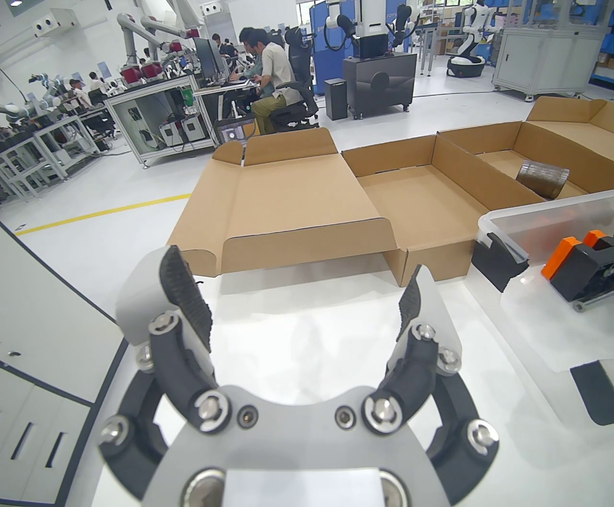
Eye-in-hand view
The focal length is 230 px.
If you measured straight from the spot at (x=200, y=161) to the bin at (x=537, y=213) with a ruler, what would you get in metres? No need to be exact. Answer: about 3.2 m
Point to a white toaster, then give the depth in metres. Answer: white toaster not found
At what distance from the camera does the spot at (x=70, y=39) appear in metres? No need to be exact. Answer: about 4.4 m
